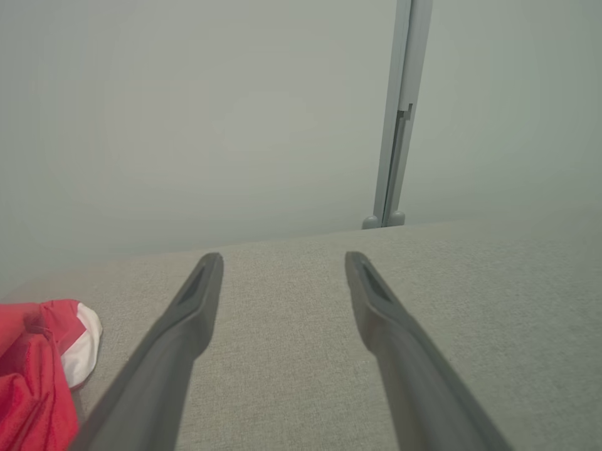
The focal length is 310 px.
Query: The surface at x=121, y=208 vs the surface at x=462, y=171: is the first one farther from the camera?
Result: no
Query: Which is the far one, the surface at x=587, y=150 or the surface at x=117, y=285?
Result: surface at x=587, y=150
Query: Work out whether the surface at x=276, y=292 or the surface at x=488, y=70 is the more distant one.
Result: surface at x=488, y=70
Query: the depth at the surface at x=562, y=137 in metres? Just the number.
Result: 0.787
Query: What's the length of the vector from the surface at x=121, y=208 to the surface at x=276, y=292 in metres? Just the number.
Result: 0.466
